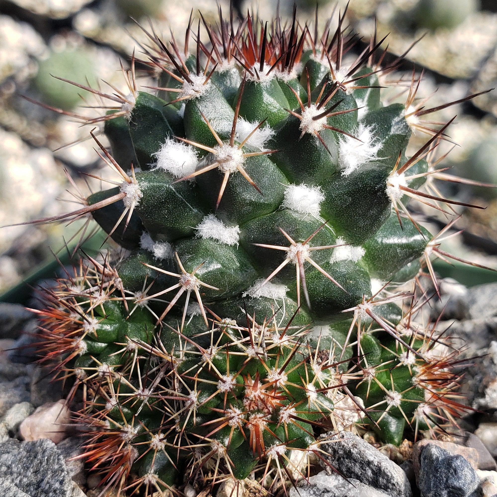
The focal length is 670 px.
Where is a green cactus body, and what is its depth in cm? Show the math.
Position in the image: (253, 266)
Edges: (215, 478), (302, 36)
Span in the image = √((302 − 215)² + (478 − 36)²) = 450 px
Real span ≈ 6.3 cm
Distance from the camera = focal length × real span ÷ span in the image = 670 × 6.3 ÷ 450 = 9.4 cm
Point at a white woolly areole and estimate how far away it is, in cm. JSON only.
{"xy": [357, 149], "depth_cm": 9.2}
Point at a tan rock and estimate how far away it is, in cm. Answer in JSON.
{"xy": [46, 422], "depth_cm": 10.3}
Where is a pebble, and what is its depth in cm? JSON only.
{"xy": [447, 446], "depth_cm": 9.7}
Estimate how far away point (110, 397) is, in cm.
9.7
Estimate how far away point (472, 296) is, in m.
0.13
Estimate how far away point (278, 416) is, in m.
0.09
